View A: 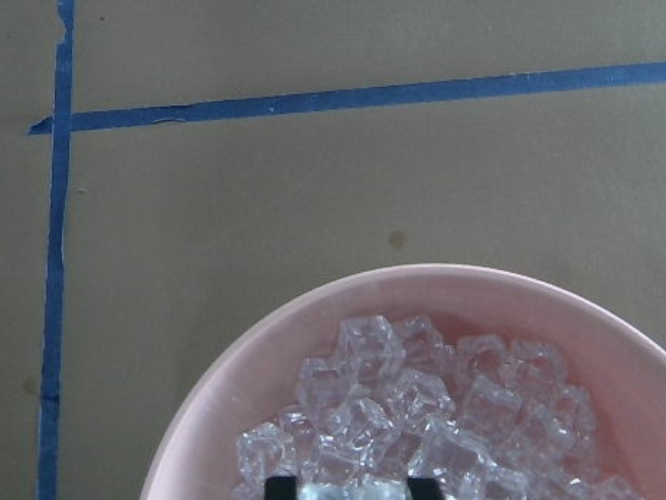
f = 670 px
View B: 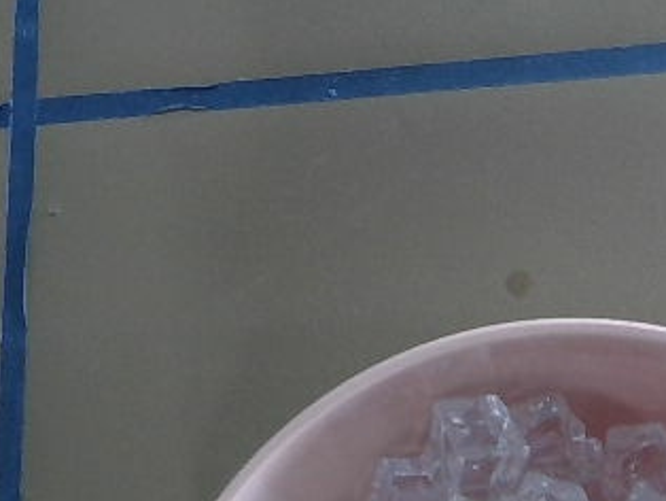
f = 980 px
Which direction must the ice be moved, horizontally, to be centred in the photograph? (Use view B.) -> left
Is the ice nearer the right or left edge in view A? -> right
